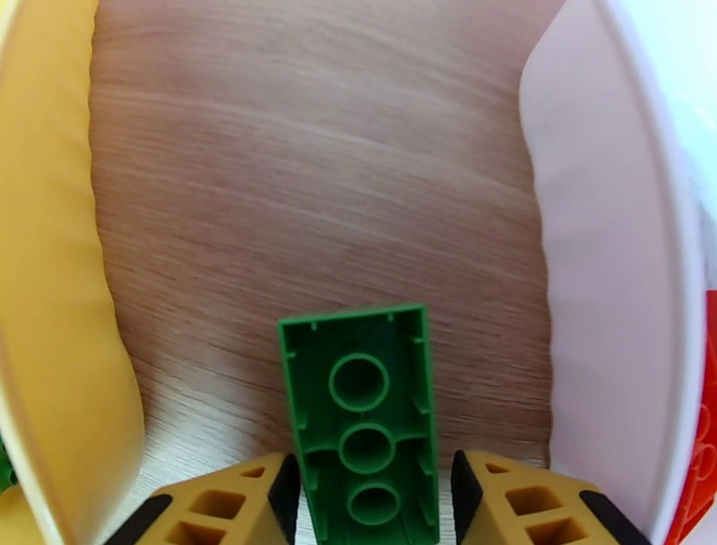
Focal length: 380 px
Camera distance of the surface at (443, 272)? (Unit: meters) The camera is 0.102m from the surface at (443, 272).
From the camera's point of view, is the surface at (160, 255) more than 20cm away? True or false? false
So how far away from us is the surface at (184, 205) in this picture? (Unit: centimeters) Depth: 9.5cm.
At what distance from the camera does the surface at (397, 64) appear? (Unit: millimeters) That's 101mm.
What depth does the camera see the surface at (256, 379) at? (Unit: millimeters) Somewhere near 97mm.
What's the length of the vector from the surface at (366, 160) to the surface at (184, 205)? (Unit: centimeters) It's about 5.3cm.
